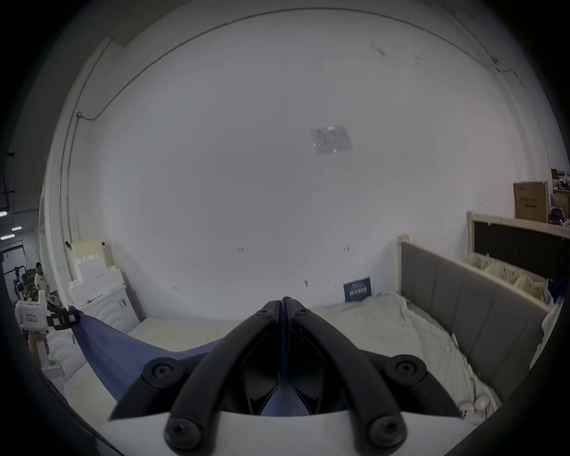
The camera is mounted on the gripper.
Q: From the camera, how far is the spot at pixel 387,97? No need to be exact.
A: 31 in
Q: How far does the camera sit from the spot at pixel 204,281? No need to be exact.
A: 40 in
Q: How far is the spot at pixel 331,310 from me, looking through this camera? No need to be exact.
A: 35 in
Q: What is the depth value of the spot at pixel 319,279? No need to be exact.
A: 38 in
Q: How far away from the viewer does the spot at pixel 205,297 sit? No need to be exact.
A: 41 in
Q: Estimate depth: the spot at pixel 217,251. No need to be exact.
A: 39 in
Q: depth of the spot at pixel 389,98
No need to be exact.
A: 31 in
